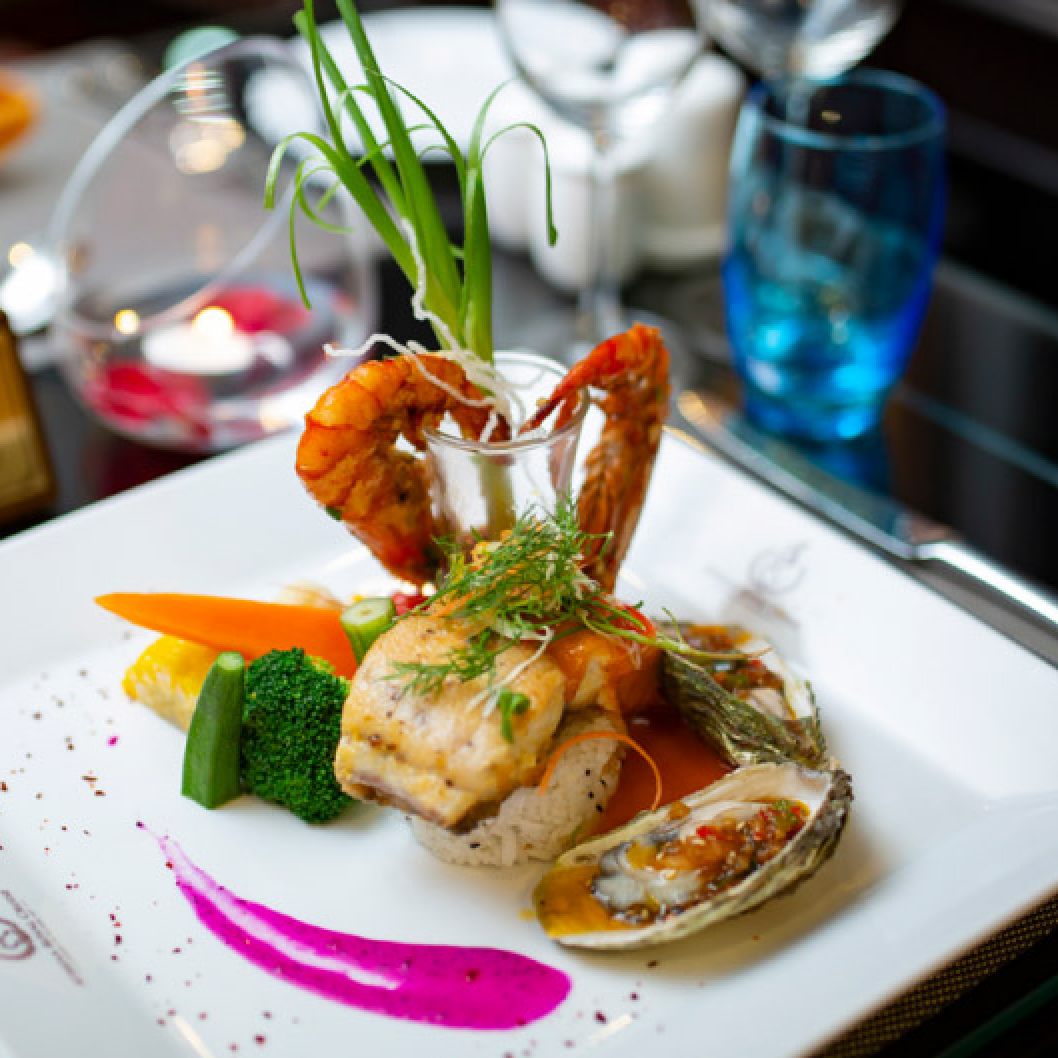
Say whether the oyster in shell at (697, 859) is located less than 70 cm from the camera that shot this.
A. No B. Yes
B
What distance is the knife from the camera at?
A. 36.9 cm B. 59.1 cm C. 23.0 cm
B
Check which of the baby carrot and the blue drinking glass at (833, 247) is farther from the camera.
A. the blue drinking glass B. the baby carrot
A
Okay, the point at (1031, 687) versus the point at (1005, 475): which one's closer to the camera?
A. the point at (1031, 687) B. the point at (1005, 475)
A
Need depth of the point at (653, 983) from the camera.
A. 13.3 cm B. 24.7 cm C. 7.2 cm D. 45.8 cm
D
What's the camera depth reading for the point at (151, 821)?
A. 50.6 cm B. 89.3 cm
A
